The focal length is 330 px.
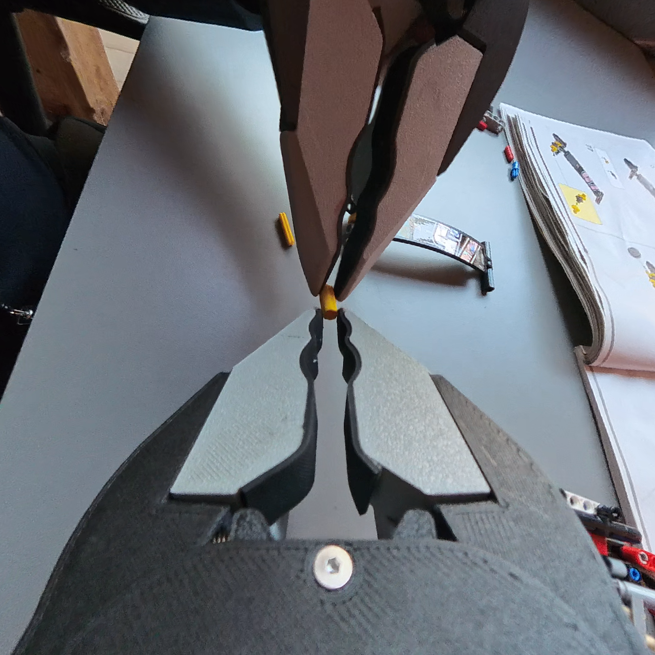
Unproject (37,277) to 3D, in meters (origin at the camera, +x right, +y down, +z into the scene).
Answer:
(-0.192, -0.032, 0.220)

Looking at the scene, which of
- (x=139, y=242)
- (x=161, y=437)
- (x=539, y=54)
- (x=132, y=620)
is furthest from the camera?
(x=539, y=54)

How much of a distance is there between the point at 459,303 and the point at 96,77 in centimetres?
109.6

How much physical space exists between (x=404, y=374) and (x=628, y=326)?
8.54 inches

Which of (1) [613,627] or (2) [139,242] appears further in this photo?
(2) [139,242]

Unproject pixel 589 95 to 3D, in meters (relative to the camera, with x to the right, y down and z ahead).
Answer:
(0.298, -0.261, 0.381)

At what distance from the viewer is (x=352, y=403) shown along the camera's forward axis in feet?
0.284

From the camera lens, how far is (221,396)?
0.087 metres

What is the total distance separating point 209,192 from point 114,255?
0.229 ft

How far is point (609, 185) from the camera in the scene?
1.011 ft

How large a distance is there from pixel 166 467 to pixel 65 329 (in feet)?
0.451

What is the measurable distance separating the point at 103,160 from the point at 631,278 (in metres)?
0.374

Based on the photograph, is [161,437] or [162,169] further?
[162,169]

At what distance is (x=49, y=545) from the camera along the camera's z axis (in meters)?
0.128

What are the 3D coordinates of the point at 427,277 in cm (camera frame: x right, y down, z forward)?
(6.9, -3.3, 22.6)

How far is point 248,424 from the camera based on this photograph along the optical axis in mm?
78

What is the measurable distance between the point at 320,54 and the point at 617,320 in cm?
23.8

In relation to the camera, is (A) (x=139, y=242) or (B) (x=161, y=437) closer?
(B) (x=161, y=437)

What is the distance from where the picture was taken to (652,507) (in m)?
0.187

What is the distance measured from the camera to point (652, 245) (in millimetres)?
279

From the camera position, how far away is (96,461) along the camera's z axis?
0.143m

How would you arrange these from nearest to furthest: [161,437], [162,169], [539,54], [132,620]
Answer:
[132,620]
[161,437]
[162,169]
[539,54]

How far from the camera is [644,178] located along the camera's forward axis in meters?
0.331
